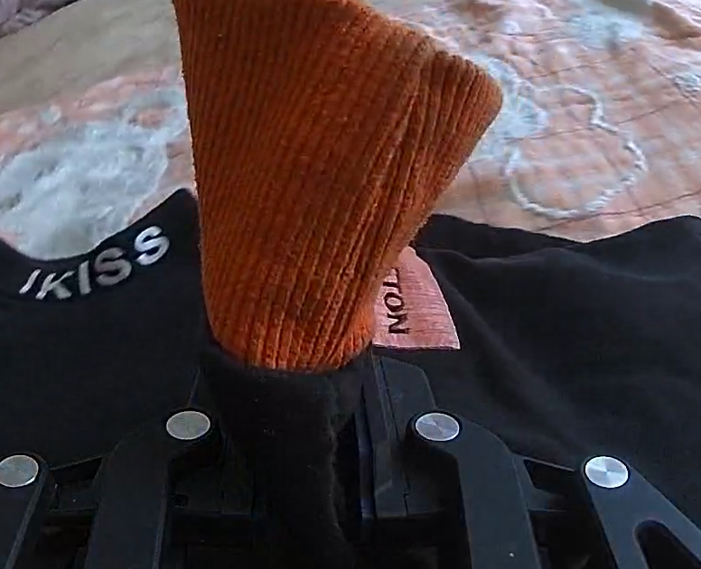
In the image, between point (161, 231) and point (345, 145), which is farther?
point (161, 231)

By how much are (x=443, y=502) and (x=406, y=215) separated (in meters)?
0.040

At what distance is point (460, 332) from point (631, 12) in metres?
0.372

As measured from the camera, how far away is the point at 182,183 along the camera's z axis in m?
0.341

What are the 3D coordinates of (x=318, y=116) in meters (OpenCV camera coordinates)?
(-0.004, -0.020, 0.065)

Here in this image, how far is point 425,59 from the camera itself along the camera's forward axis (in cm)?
6.2

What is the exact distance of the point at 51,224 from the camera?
0.330 m

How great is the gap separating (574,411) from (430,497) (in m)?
0.112

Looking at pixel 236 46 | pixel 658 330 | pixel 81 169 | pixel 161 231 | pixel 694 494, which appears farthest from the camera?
pixel 81 169

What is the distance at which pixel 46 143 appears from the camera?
1.367 feet

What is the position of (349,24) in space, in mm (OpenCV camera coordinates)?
(0, -31, 61)

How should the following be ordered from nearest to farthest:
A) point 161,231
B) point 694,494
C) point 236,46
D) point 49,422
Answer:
point 236,46
point 694,494
point 49,422
point 161,231

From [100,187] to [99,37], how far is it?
0.410m

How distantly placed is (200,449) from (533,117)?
0.303 metres

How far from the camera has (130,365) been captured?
23.5 cm

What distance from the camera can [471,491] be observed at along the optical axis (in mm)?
68

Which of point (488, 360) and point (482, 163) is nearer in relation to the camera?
point (488, 360)

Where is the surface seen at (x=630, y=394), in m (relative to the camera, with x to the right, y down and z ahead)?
(0.095, 0.041, 0.171)

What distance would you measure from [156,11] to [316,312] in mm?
736

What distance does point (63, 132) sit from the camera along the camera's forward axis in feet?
1.383

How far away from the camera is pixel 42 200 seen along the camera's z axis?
0.353 m

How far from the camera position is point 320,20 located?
0.061m

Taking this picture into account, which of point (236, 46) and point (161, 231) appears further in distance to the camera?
point (161, 231)
